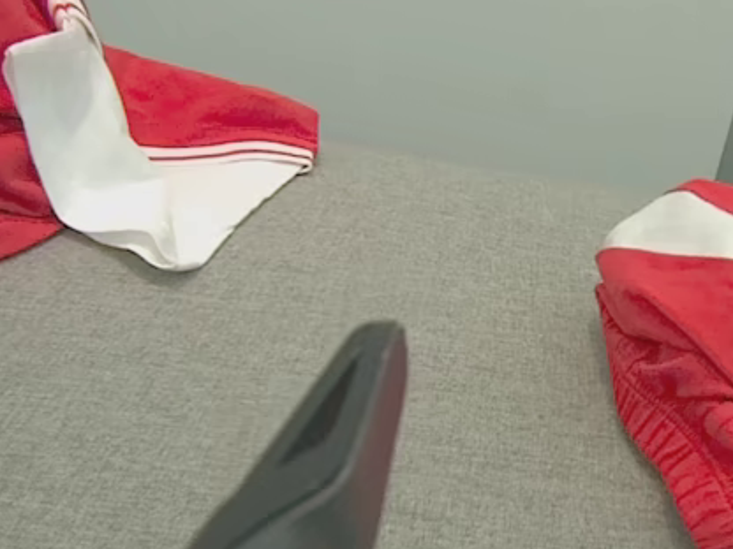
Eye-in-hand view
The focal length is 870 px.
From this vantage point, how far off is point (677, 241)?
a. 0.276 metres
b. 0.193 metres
a
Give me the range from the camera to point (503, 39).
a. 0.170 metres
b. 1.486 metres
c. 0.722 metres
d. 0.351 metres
c
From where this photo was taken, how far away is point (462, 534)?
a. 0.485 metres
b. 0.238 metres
b
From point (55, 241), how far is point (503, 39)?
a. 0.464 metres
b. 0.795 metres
a
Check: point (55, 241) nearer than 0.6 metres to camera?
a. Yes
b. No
a
